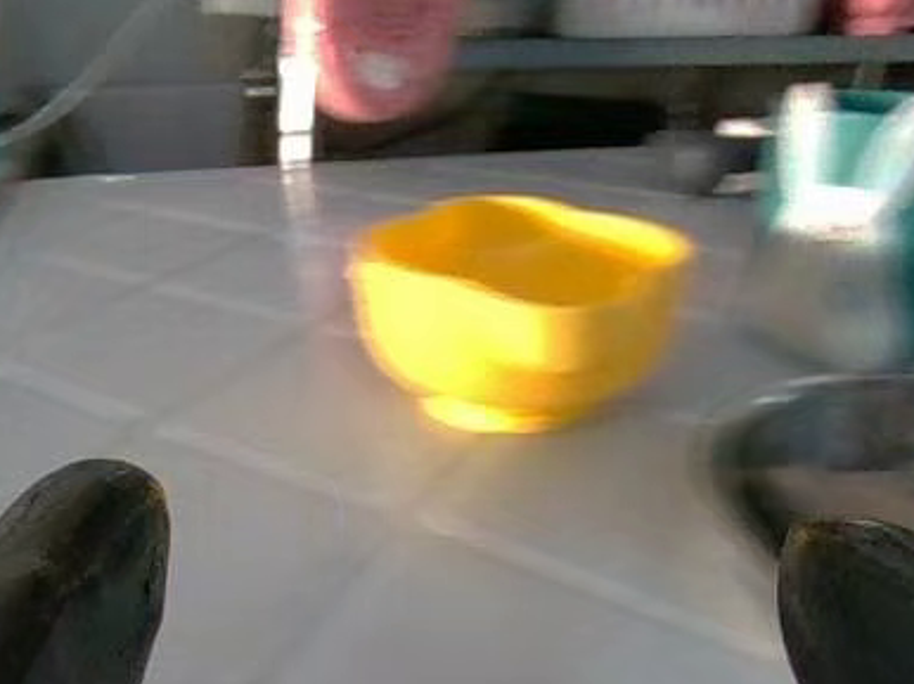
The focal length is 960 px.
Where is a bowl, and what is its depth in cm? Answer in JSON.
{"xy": [517, 311], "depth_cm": 26.2}
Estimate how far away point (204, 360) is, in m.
0.384
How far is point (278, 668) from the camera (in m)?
0.219
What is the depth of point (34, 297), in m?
0.455
